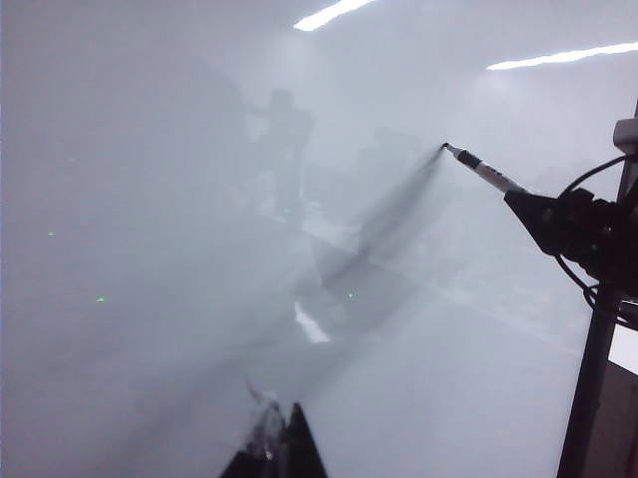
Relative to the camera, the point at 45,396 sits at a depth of 34.1 centimeters.
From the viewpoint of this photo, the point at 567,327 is 67.2 centimeters away.
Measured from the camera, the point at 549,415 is 68.7 centimeters away.
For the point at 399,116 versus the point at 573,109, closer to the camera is the point at 399,116.
